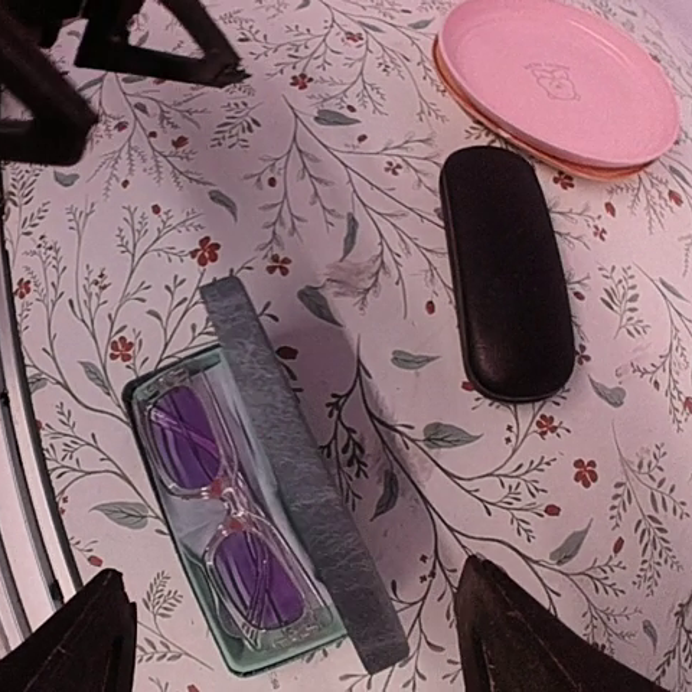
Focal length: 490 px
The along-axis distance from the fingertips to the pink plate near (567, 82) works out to 30 cm.
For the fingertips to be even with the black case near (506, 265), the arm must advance 17 cm.
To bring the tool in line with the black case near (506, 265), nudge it right.
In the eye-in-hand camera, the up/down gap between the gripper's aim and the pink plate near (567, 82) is 14 cm up.
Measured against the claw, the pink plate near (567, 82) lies right.
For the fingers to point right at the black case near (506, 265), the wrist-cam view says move up.
